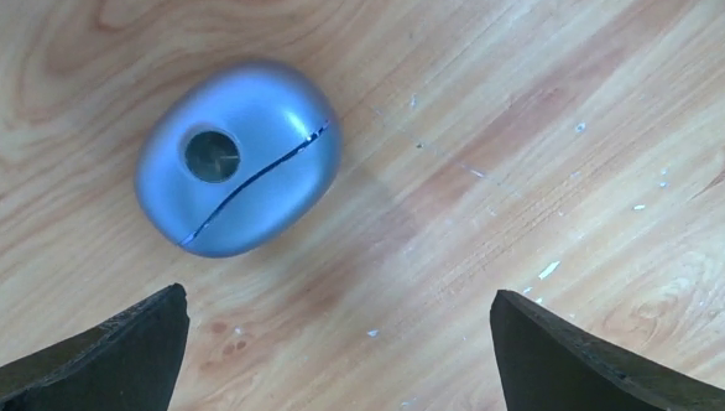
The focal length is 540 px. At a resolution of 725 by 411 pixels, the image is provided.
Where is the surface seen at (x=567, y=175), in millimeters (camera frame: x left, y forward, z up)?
(-70, 186, 10)

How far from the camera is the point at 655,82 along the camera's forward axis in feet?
0.579

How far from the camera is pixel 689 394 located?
0.080 m

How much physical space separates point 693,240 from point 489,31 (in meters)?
0.114

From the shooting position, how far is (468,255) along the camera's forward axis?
0.641 feet

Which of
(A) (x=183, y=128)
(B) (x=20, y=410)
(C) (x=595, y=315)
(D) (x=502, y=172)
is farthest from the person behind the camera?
(C) (x=595, y=315)

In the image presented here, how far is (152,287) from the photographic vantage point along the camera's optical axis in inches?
7.42

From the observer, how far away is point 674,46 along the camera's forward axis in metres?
0.172

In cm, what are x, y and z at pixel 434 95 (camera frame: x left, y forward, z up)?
(-2.3, 17.1, 3.4)

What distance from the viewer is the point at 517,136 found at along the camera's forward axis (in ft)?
0.588

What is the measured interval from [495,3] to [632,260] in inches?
4.32

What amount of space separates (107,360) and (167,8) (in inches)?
4.08

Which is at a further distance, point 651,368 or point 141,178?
point 141,178

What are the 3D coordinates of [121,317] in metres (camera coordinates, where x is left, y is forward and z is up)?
(0.052, 0.112, -0.024)

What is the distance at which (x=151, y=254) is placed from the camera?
183 mm

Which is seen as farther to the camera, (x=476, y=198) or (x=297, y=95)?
(x=476, y=198)

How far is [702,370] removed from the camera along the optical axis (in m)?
0.229

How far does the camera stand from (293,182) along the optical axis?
0.148 m

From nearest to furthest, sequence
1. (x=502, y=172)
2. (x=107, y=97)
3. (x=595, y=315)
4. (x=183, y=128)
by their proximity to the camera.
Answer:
1. (x=183, y=128)
2. (x=107, y=97)
3. (x=502, y=172)
4. (x=595, y=315)

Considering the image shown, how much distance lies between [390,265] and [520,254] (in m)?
0.048

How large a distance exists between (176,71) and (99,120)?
29 millimetres

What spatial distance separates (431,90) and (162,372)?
0.112 m

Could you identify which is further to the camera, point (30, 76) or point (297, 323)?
point (297, 323)
